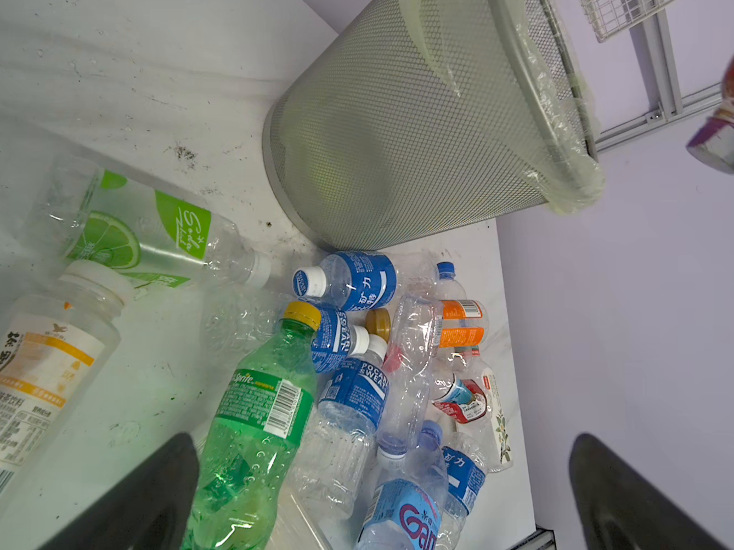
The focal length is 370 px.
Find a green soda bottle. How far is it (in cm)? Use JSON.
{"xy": [270, 395], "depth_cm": 24.5}
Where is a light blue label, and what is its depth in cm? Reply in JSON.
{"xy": [402, 505], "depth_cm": 35.6}
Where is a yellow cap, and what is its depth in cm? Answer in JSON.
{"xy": [299, 311], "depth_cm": 29.5}
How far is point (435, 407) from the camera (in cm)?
50.8
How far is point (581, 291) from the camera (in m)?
0.799
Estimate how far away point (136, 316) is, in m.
0.284
